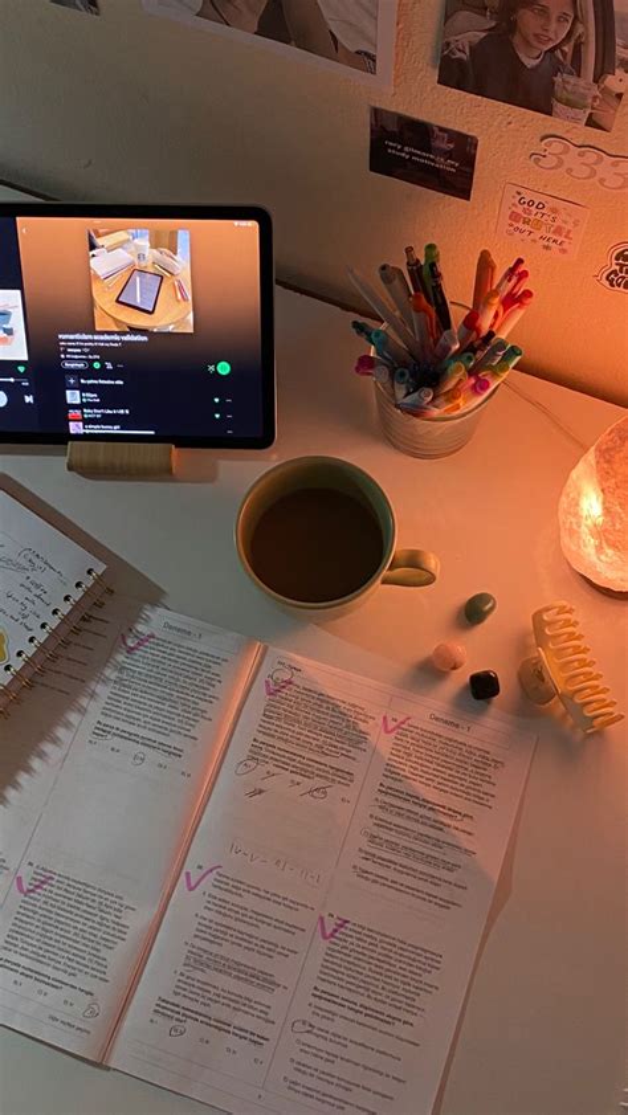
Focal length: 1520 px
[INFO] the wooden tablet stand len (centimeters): 7
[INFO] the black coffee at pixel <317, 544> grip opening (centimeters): 8
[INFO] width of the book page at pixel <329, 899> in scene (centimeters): 19
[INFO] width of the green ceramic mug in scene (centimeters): 10
